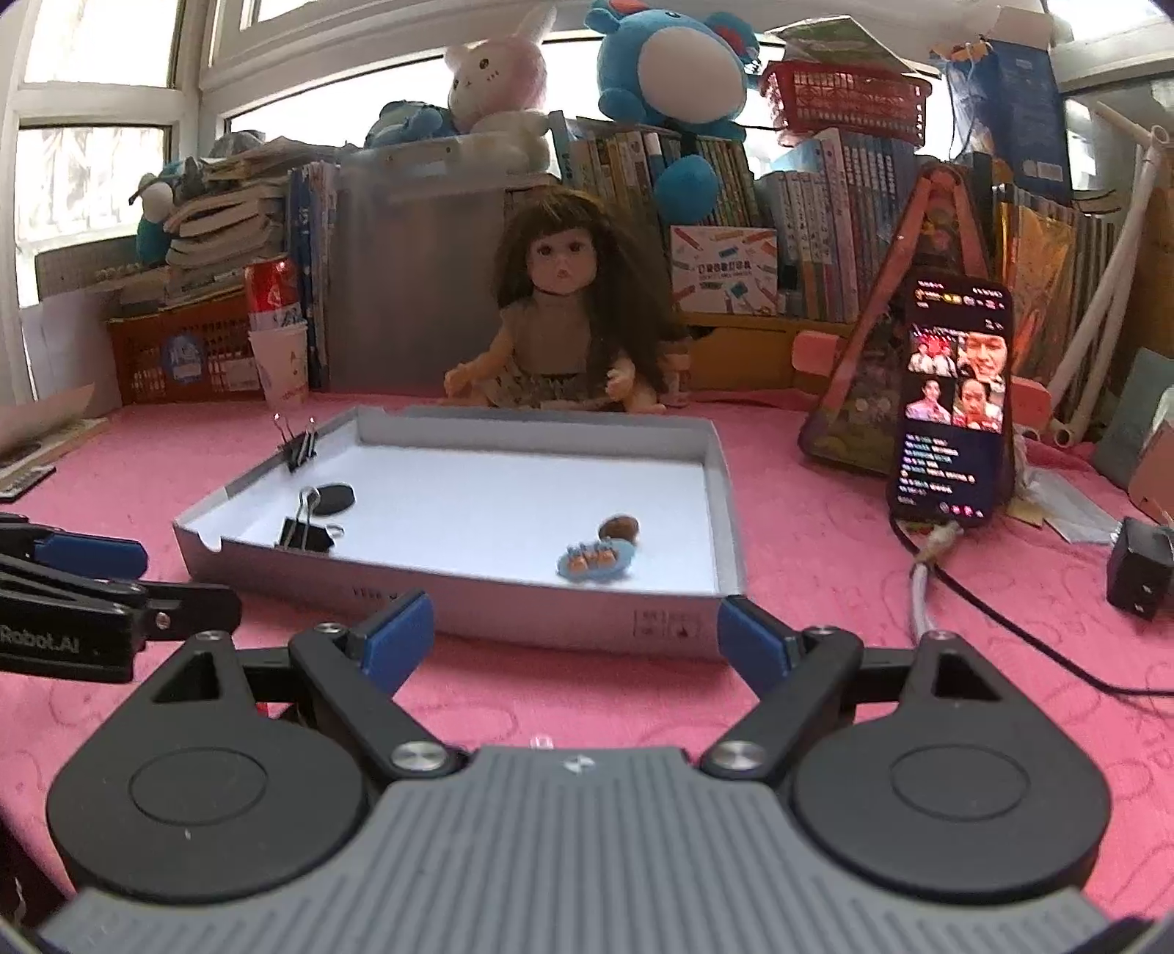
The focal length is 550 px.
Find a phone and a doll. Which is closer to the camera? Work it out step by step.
Phone: pixel (955, 405), depth ~ 29.9 cm
Doll: pixel (585, 303), depth ~ 50.2 cm
Depths: 29.9 < 50.2
Closer to the camera: phone
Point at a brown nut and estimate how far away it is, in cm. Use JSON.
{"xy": [617, 528], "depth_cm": 29.8}
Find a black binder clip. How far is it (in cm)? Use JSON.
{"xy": [299, 534], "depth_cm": 28.2}
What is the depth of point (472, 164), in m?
0.555
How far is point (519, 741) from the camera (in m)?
0.180
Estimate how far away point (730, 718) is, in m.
0.188
